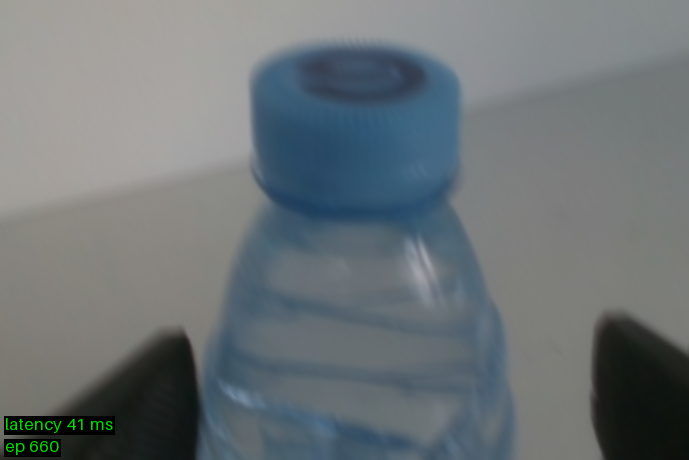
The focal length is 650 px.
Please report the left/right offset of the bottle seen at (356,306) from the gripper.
left: 0.5 inches
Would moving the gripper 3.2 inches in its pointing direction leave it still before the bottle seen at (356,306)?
yep
